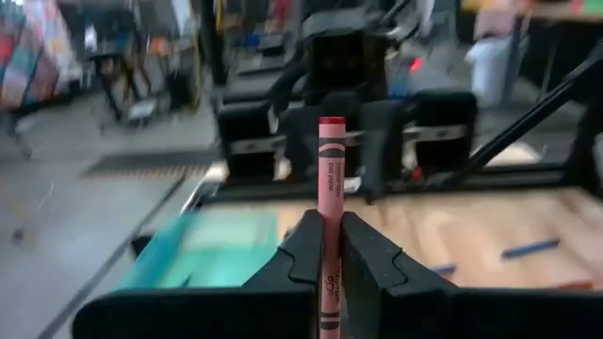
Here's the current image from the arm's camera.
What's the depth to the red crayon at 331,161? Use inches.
3.9 in
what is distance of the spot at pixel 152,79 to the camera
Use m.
4.426 m
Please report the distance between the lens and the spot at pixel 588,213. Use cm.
49.6 cm
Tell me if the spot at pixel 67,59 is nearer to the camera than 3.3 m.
no
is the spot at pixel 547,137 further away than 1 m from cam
yes
